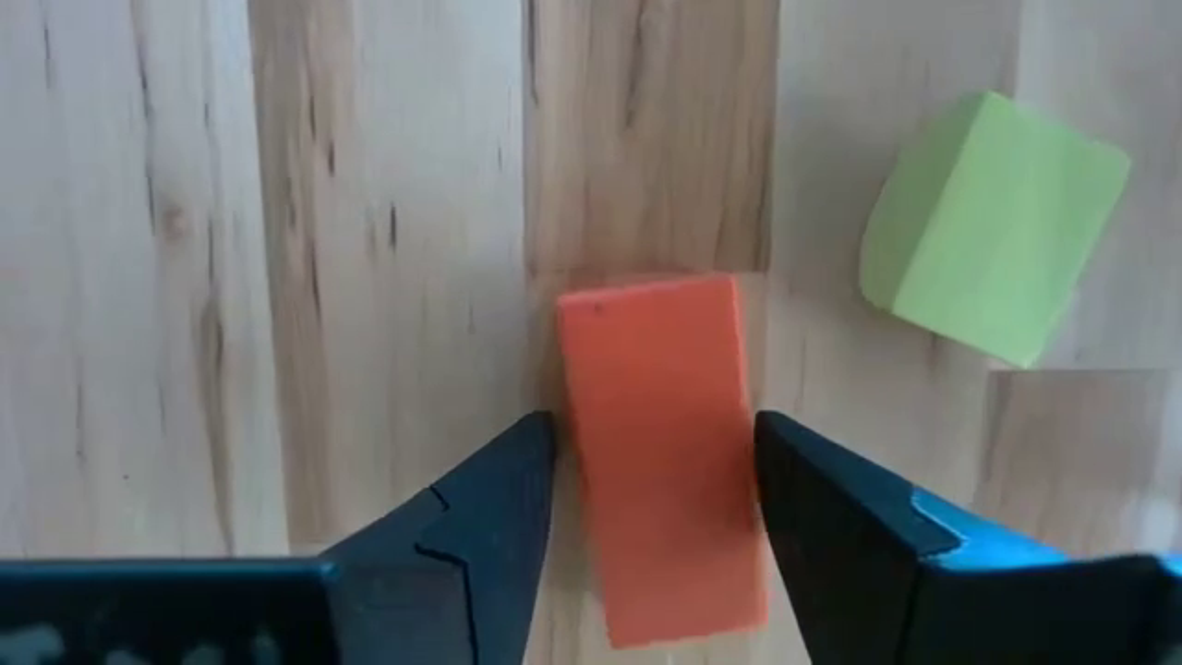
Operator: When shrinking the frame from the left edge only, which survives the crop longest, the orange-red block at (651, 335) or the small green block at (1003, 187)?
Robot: the small green block
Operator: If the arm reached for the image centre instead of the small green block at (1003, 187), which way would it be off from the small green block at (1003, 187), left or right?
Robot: left
